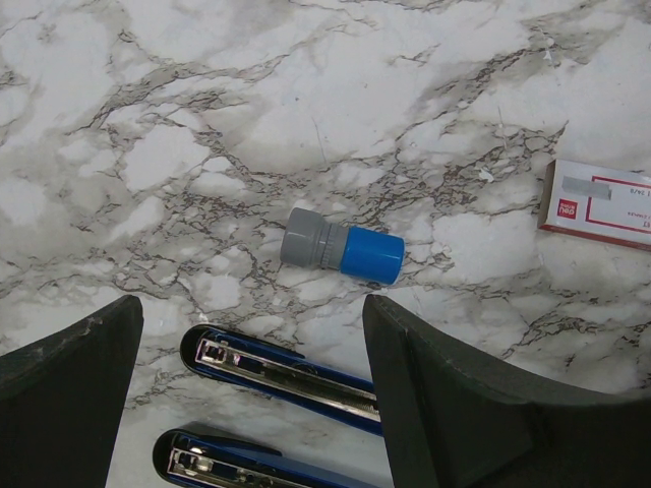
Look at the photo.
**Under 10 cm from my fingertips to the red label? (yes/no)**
no

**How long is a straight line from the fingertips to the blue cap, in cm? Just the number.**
10.3

